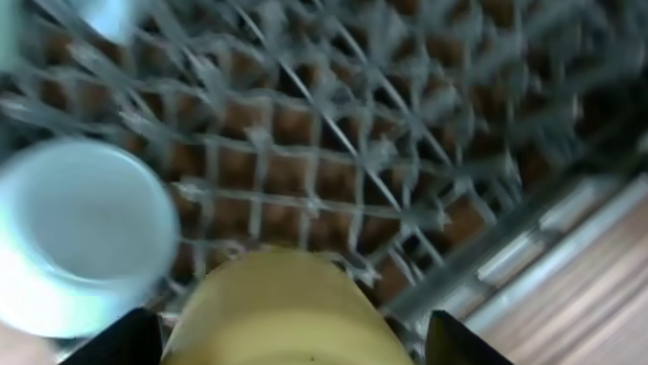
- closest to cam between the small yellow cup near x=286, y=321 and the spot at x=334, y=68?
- It looks like the small yellow cup near x=286, y=321 is nearer.
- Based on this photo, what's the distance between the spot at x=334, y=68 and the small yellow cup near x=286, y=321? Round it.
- Around 29 cm.
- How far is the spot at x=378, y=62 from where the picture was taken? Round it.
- Maybe 35 cm.
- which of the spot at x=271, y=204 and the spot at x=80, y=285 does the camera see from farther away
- Farther: the spot at x=271, y=204
